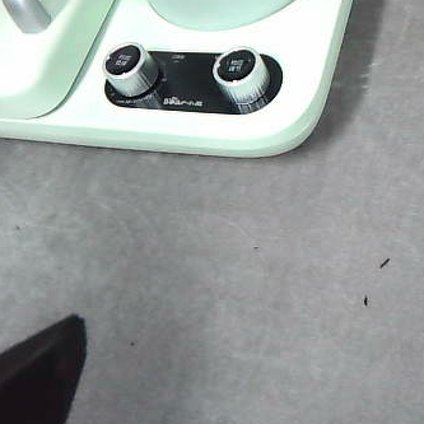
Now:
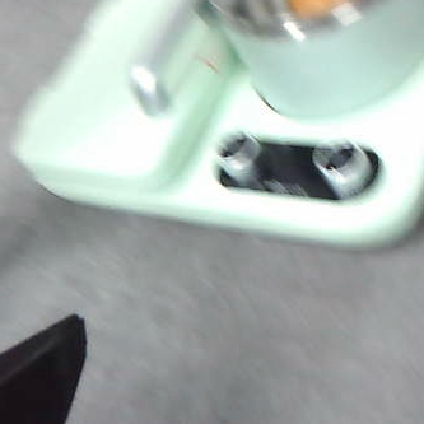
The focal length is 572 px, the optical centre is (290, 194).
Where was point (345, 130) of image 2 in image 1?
[244, 39]
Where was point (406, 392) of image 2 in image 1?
[311, 294]
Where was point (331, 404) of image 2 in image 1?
[237, 313]
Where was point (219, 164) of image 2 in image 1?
[110, 81]
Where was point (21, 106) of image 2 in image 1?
out of view
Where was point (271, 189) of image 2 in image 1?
[167, 103]
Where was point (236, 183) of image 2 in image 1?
[129, 100]
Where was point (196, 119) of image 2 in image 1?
[79, 29]
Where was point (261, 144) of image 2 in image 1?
[155, 58]
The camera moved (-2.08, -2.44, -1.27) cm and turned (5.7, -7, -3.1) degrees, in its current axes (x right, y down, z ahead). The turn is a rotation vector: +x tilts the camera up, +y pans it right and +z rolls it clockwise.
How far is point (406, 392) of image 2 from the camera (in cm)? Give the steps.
In image 1: (311, 294)
Lens distortion: small
Without the rotation = (311, 294) rotated by (-5.7, 7, 3.1) degrees = (376, 358)
Parallax in y = 358 - 392 = -34 px
Pixels from centre = 358 - 194 = 164 px
Depth = (focal length * move down - pixels from centre * move ahead) / parallax = (572 * (-2.44) - 164 * (-1.27)) / (-34) = (-1395.68 - (-208.28)) / (-34) = -1187.4 / (-34) = 34.9 cm
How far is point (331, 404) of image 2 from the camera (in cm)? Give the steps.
In image 1: (237, 313)
Lens distortion: small
Without the rotation = (237, 313) rotated by (-5.7, 7, 3.1) degrees = (299, 372)
Parallax in x = 299 - 331 = -32 px
Pixels from centre = 299 - 290 = 9 px
Depth = (focal length * move right - pixels from centre * move ahead) / parallax = (572 * (-2.08) - 9 * (-1.27)) / (-32) = (-1189.76 - (-11.43)) / (-32) = -1178.33 / (-32) = 36.8 cm
